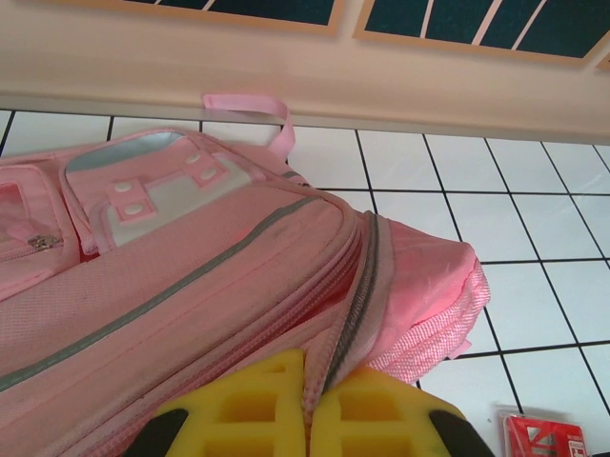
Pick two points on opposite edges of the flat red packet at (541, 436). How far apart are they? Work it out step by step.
Physical span: about 7.4 cm
Edge pixels: (504, 436), (583, 436)
Apparent span = 583 - 504 = 79 px
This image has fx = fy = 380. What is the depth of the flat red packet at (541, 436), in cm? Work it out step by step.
Distance from the camera = focal length * physical span / apparent span = 380 * 7.4 / 79 = 35.6 cm
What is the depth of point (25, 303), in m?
0.266
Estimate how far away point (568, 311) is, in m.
0.427
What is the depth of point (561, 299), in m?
0.434
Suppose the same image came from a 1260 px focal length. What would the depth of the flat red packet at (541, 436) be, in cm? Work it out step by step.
Distance from the camera = focal length * physical span / apparent span = 1260 * 7.4 / 79 = 118.0 cm
